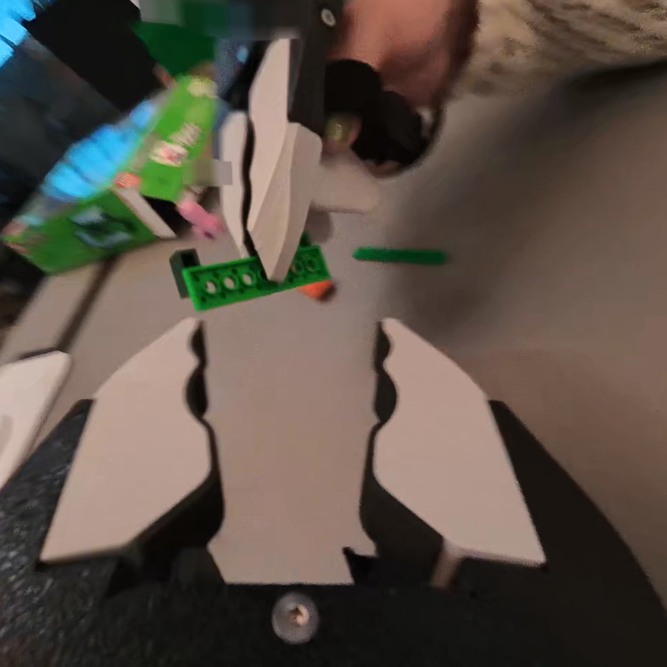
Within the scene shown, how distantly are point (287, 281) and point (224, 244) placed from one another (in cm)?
23.7

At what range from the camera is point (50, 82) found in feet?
9.83

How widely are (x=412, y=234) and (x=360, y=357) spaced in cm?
9.6

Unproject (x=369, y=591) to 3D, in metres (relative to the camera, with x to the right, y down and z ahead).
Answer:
(0.005, 0.035, 0.052)

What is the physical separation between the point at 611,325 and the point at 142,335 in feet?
1.12

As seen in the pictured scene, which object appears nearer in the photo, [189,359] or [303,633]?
[303,633]

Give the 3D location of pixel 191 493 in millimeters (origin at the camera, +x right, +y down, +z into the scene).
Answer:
(-26, 29, 66)

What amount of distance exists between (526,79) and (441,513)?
257mm

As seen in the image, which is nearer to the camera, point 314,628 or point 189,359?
point 314,628

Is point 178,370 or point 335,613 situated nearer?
point 335,613

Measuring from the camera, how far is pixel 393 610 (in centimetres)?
5.0

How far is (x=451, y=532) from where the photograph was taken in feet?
0.21

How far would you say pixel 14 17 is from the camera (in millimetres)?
3473

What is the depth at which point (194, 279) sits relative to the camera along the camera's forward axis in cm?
13.7

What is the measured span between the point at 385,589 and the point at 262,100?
0.554 feet

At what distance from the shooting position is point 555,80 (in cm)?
29.0

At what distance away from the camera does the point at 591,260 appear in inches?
8.05

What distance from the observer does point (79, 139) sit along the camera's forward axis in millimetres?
3034

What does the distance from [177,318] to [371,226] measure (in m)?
0.19

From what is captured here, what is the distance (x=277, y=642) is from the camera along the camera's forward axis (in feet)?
0.15

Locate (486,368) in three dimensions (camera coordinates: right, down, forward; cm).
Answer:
(7.2, 1.8, 19.5)
